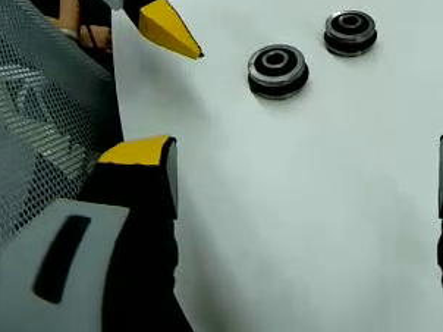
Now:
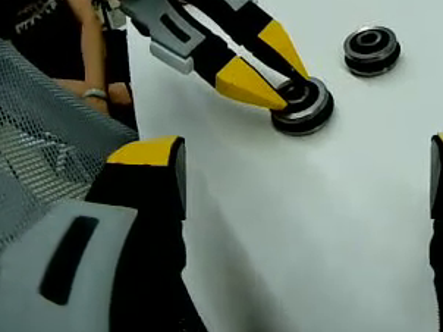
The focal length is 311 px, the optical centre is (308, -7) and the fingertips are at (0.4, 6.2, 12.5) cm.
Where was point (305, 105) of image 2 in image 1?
[282, 71]
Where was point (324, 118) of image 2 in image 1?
[298, 86]
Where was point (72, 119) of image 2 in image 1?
[55, 54]
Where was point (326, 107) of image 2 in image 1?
[301, 76]
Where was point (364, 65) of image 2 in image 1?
[341, 44]
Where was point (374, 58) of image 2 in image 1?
[352, 39]
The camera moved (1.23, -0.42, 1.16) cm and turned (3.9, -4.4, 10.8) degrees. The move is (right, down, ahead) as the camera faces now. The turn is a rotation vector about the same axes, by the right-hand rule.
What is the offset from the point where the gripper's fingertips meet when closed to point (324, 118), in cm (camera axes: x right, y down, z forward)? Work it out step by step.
In image 1: (298, 86)
Lens distortion: small
Without the rotation = (298, 86) rotated by (-3.9, 4.4, -10.8) degrees = (342, 108)
Shift in x = 342 - 324 = 18 px
Pixels from centre = 342 - 308 = 34 px
Depth = (focal length * move right - pixels from centre * move ahead) / shift = (311 * 1.23 - 34 * 1.16) / 18 = (382.53 - 39.44) / 18 = 343.09 / 18 = 19.1 cm
Right of the camera ~ 1.1 cm
Down from the camera ~ 8.1 cm
From the fingertips = (right, down, depth) - fingertips = (1.1, 8.1, 19.1) - (0.4, 6.2, 12.5) = (0.7, 1.9, 6.6) cm
If I closed now, would that point be between the fingertips? no
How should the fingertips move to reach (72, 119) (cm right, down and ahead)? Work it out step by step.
In image 1: (55, 54)
Lens distortion: too large to triangulate
Depth ~ 18.7 cm
Right of the camera ~ -19.6 cm
Down from the camera ~ 10.5 cm
From the fingertips = (right, down, depth) - fingertips = (-19.6, 10.5, 18.7) - (0.4, 6.2, 12.5) = (-20.0, 4.3, 6.2) cm
If I closed now, would that point be between the fingertips? no
